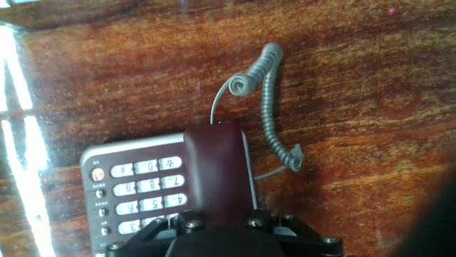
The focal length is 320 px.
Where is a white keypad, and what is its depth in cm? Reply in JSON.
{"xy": [121, 170], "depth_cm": 31.4}
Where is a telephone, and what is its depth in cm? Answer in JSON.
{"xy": [157, 177], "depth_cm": 31.3}
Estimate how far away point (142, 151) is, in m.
0.314
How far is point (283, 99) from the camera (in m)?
0.344
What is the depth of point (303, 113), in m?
0.347
